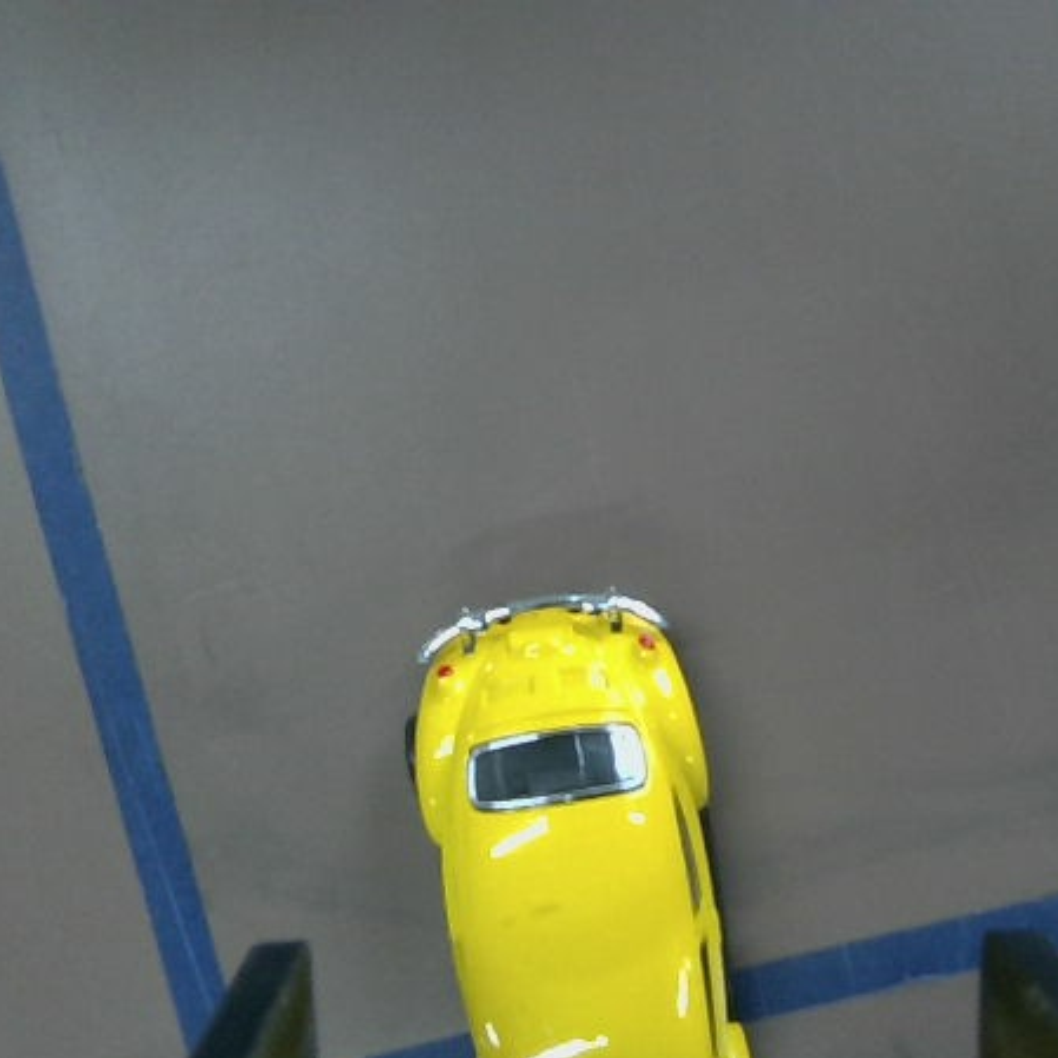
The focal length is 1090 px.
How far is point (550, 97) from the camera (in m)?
0.187
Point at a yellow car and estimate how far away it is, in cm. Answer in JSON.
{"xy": [557, 759], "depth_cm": 16.6}
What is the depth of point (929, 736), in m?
0.191
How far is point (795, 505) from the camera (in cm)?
19.0
